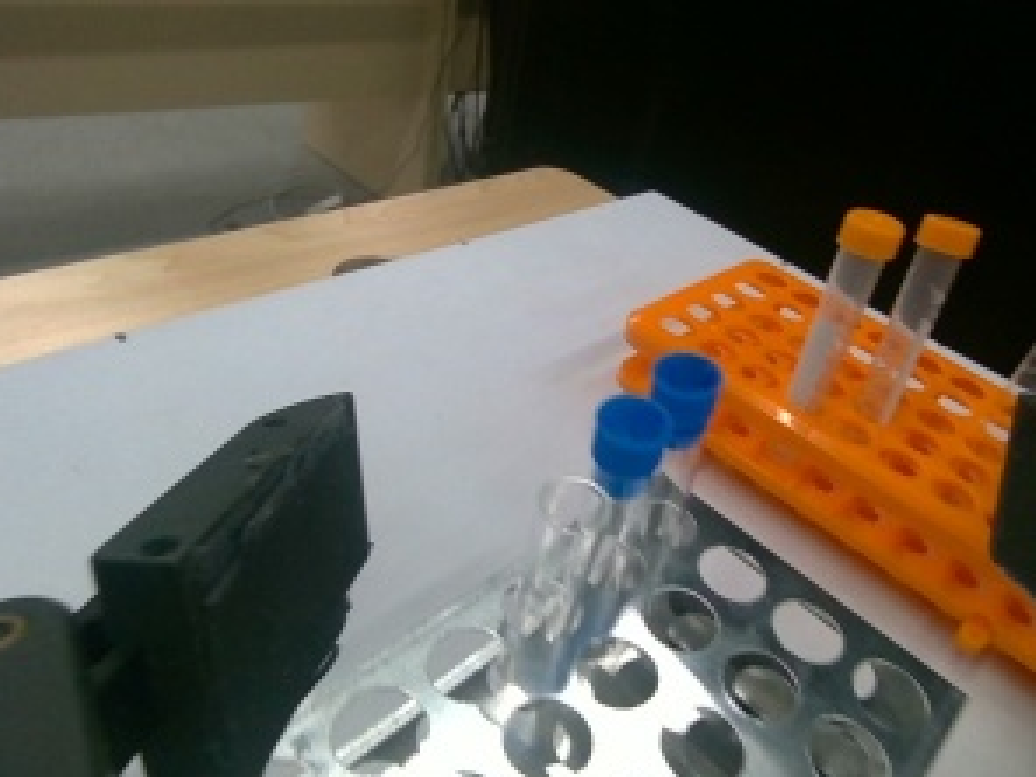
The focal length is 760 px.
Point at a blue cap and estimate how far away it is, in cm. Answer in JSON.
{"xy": [687, 376], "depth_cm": 17.5}
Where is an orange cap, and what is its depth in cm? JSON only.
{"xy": [873, 232], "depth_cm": 26.6}
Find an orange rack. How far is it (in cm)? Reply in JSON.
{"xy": [894, 484], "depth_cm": 28.9}
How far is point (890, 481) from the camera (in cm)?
29.1
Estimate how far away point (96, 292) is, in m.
0.39
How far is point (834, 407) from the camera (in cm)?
31.9
